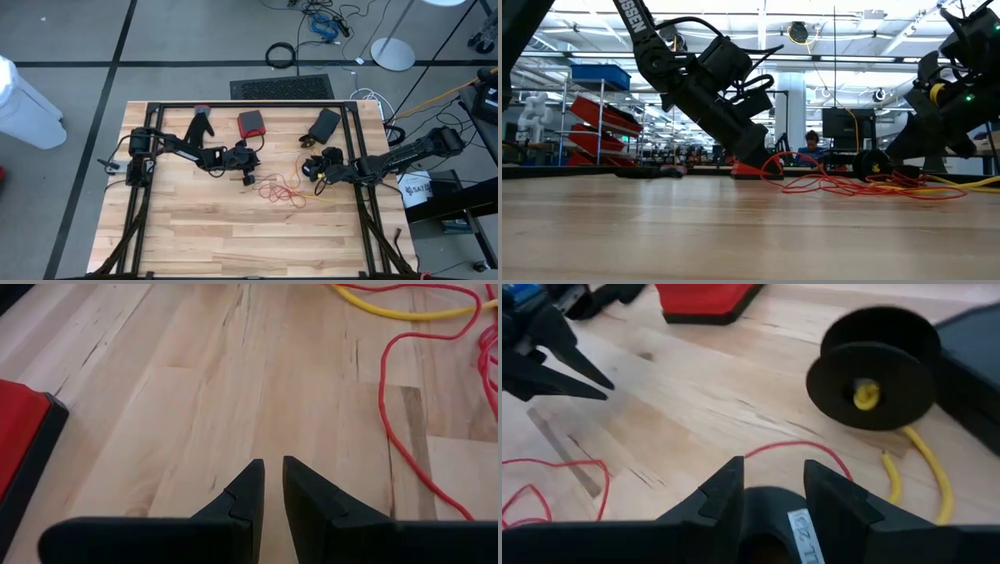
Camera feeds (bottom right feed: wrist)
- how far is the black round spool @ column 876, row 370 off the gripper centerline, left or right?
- 5.2 cm to the right.
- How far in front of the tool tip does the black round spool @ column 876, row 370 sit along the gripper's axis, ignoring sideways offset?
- About 3.4 cm.
